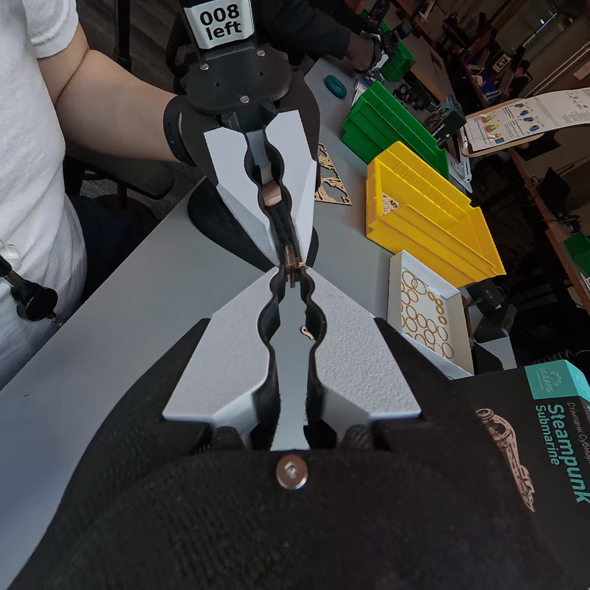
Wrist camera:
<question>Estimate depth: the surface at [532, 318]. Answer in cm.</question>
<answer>Approx. 207.2cm.</answer>
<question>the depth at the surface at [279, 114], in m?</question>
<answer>Approx. 0.168m.</answer>
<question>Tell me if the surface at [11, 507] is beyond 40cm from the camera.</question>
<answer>No.</answer>
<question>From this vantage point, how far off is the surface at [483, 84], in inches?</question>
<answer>Approx. 143.3in.</answer>
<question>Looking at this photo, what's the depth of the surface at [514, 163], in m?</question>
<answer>Approx. 2.286m.</answer>
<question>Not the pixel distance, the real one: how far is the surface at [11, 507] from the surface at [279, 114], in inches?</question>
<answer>Approx. 11.9in.</answer>
